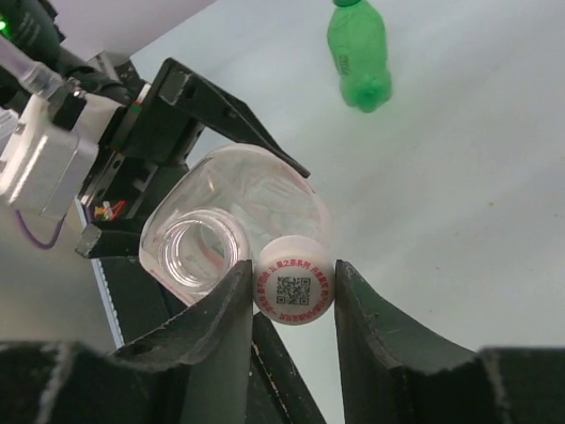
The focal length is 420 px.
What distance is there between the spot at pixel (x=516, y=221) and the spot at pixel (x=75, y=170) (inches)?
around 14.7in

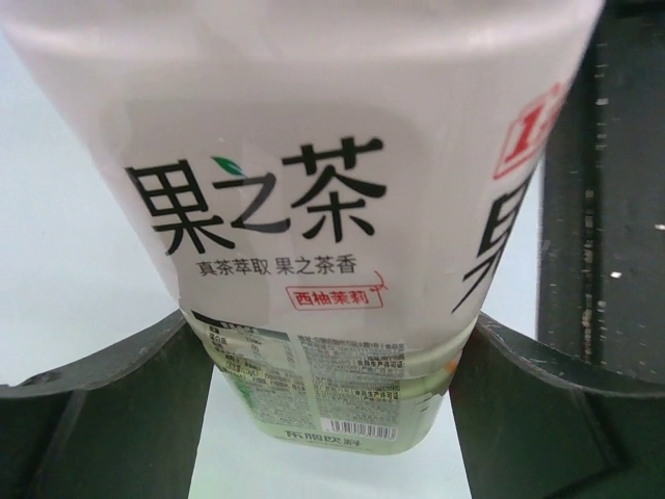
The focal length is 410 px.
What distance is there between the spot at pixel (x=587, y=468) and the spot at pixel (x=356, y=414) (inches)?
around 2.6in

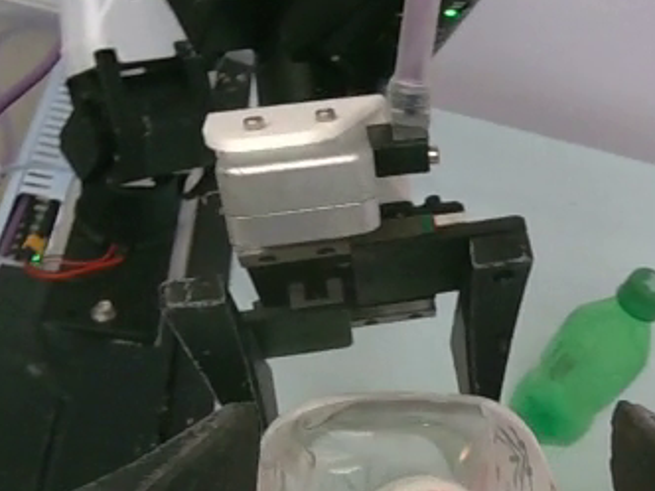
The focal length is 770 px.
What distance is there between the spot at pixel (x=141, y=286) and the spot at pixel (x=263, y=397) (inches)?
around 10.8in

